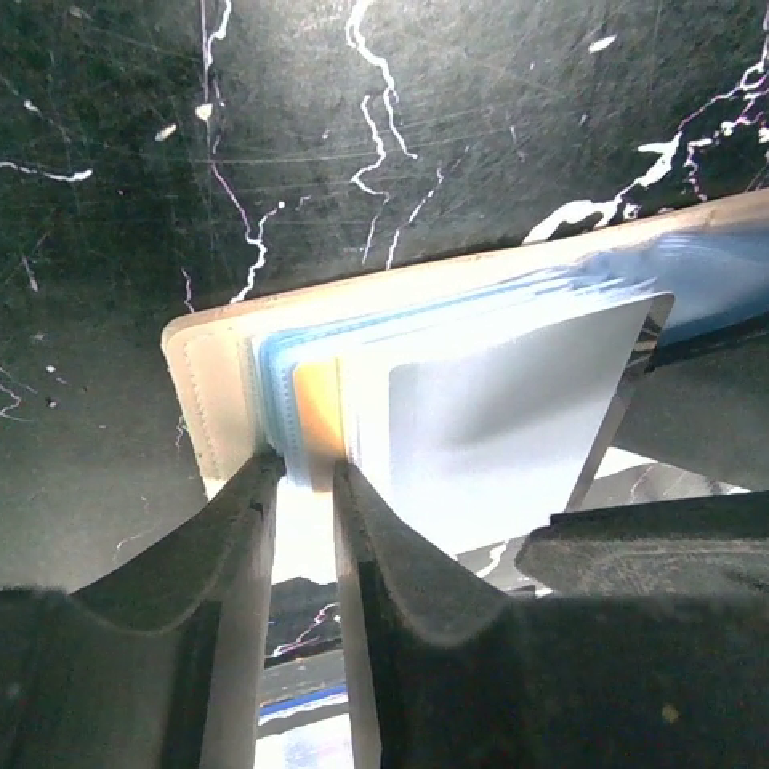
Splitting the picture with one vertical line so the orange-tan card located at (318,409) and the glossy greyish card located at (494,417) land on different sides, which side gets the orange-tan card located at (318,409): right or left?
left
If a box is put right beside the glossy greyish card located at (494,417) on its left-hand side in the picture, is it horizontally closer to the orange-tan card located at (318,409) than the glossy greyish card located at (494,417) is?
yes
